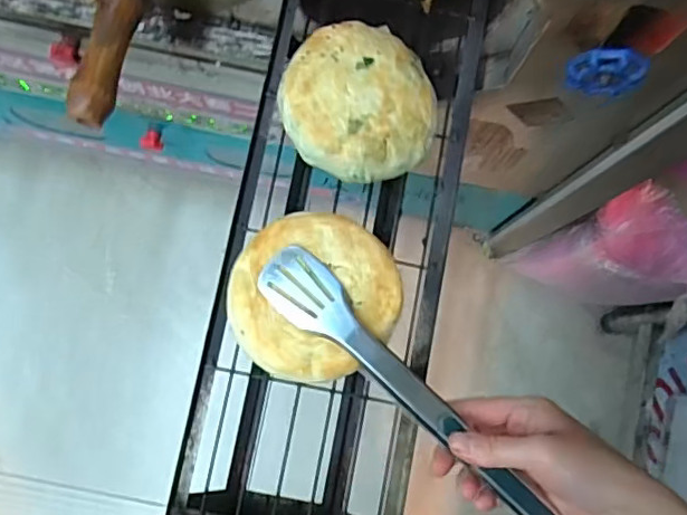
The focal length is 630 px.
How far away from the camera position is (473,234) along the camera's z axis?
1.149 m

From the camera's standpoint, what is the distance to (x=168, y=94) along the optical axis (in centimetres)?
72.1

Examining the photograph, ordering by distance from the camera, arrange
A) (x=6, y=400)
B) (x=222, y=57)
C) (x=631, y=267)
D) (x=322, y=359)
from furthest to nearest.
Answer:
1. (x=6, y=400)
2. (x=631, y=267)
3. (x=222, y=57)
4. (x=322, y=359)

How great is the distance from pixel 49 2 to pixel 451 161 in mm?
404

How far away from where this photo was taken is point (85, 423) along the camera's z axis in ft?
3.650

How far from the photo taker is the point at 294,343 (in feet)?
1.378

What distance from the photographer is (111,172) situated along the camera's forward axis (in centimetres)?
117.2

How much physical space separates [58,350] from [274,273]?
849 mm

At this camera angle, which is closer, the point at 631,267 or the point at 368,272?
the point at 368,272

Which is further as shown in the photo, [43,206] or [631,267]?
[43,206]

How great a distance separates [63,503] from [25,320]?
32.8 cm

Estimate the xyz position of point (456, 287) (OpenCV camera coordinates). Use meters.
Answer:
(0.211, 0.056, 1.171)

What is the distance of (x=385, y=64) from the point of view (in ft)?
1.506

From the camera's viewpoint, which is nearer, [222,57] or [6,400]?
[222,57]

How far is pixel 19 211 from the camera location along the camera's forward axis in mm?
1167

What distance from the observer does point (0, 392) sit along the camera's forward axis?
3.632 feet

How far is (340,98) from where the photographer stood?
0.450m

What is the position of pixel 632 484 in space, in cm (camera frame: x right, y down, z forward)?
(17.0, 13.3, 36.9)

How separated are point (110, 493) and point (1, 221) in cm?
53.5

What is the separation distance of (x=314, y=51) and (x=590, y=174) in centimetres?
37.0

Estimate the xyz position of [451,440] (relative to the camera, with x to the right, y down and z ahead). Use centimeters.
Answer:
(7.0, 11.9, 40.7)

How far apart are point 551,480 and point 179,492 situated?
25.2 cm

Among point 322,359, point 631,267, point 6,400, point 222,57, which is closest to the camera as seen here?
point 322,359
